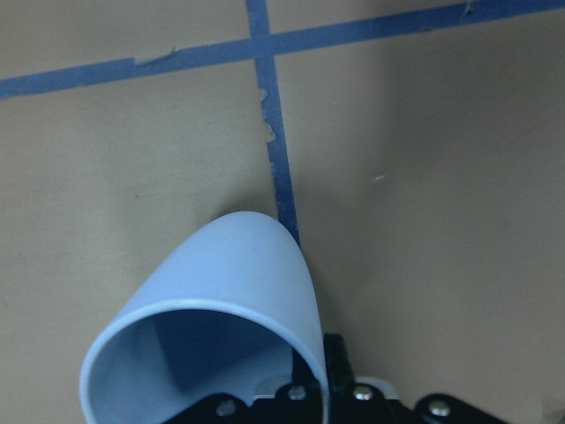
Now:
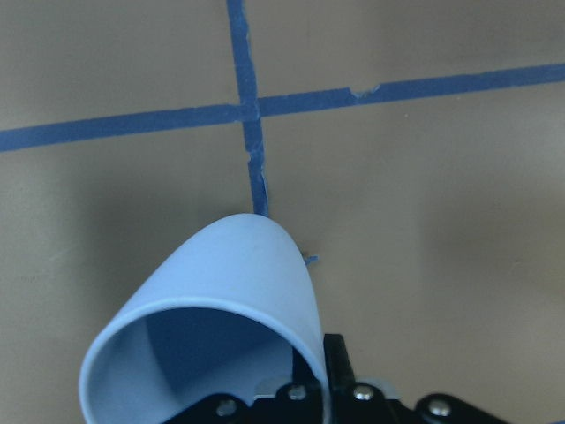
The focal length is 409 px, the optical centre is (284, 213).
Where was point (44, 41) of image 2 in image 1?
out of view
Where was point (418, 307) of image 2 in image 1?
out of view
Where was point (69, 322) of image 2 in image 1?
[522, 208]
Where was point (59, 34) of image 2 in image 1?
out of view
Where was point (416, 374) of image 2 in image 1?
out of view
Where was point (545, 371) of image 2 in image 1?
out of view
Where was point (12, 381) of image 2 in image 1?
[452, 270]
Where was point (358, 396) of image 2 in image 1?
on the gripper
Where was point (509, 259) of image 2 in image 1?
out of view
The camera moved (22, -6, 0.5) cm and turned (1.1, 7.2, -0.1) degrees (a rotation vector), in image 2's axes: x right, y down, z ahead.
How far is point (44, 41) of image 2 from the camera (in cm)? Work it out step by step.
Same point in image 1: out of view, so can't triangulate
Depth by eye ~ 19.7 cm
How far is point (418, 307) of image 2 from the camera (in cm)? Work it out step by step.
Same point in image 1: out of view, so can't triangulate
Depth by eye ~ 25.2 cm
